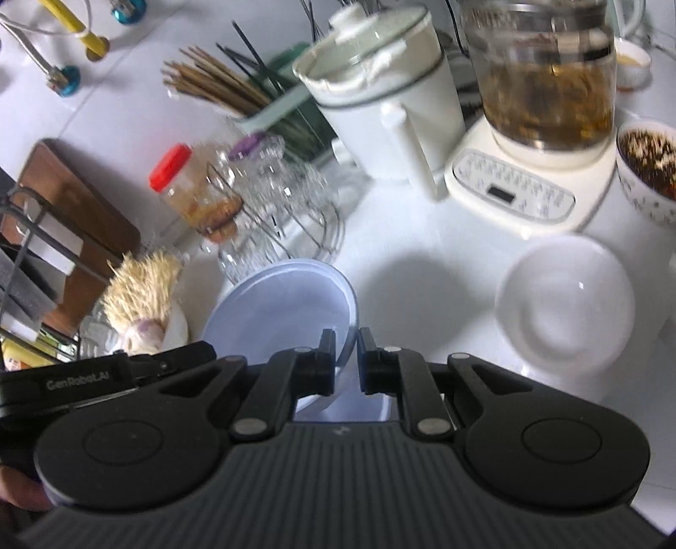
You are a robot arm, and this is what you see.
- what depth is the surface at (541, 362) at
Tell me briefly.
- Depth: 20.9cm.
- what depth is the surface at (257, 25) at
Tell me briefly.
- Depth: 39.2cm.
- what depth is the surface at (230, 304) at
Tell me briefly.
- Depth: 20.5cm.
- what depth is the surface at (502, 33) at
Tell me briefly.
- Depth: 17.3cm.
